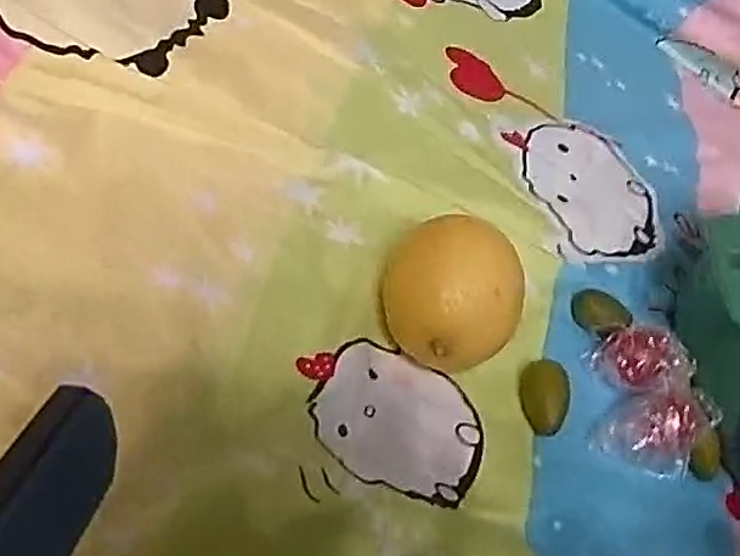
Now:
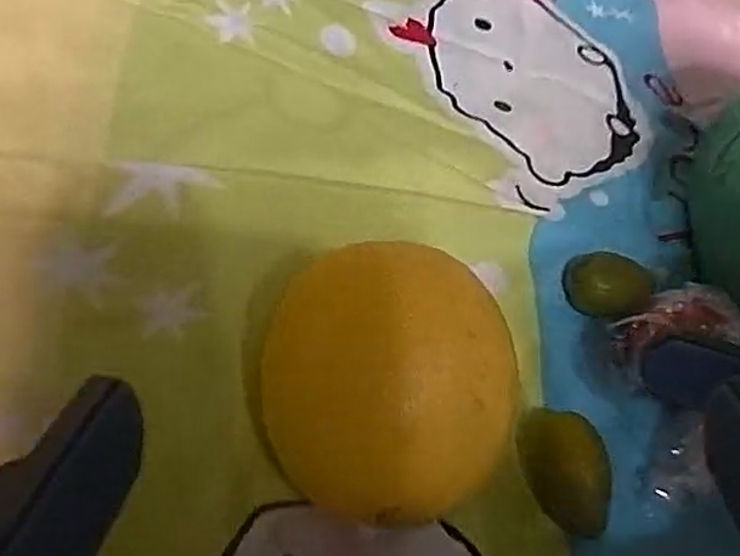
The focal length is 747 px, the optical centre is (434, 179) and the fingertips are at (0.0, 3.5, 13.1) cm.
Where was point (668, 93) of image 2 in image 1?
[690, 228]
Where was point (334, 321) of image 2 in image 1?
[423, 251]
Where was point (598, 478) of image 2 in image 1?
[558, 402]
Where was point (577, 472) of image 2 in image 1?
[546, 394]
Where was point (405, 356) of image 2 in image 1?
[452, 269]
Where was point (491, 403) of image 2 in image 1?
[497, 311]
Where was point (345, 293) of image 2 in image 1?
[433, 238]
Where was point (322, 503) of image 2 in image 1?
[399, 348]
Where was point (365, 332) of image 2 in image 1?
[436, 256]
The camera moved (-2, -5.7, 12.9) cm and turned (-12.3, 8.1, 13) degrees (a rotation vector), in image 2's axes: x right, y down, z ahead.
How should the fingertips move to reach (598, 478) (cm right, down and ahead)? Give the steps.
Match in image 1: (558, 402)
Lens distortion: large, but it mostly cancels out here
Without the rotation = (558, 402) rotated by (12.3, -8.1, -13) degrees = (476, 214)
Parallax in y = 214 − 478 = -264 px
Pixels from centre = 214 − 179 = 35 px
Depth = (focal length × move down − pixels from centre × move ahead) ÷ parallax = (747 × (-5.7) − 35 × 12.9) ÷ (-264) = (-4257.9 − 451.5) ÷ (-264) = -4709.4 ÷ (-264) = 17.8 cm
Right of the camera ≈ 4.2 cm
Down from the camera ≈ 7.7 cm
Offset = (right, down, depth) − fingertips = (4.2, 7.7, 17.8) − (0.0, 3.5, 13.1) = (4.2, 4.2, 4.7) cm
Between the fingers? no
